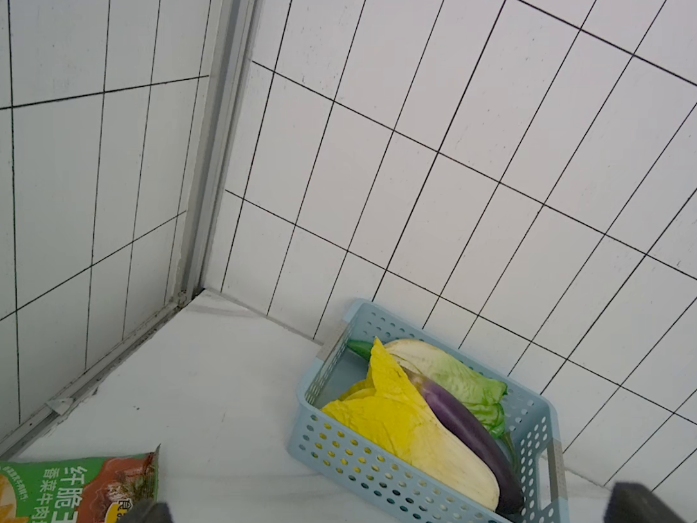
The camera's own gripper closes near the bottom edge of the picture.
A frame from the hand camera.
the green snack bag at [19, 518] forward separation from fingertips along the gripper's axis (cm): 13.6
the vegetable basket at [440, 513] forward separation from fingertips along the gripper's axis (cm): 21.6
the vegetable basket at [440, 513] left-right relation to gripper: right
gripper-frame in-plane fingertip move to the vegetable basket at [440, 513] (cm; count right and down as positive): [7.4, 30.2]
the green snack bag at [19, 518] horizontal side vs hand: left
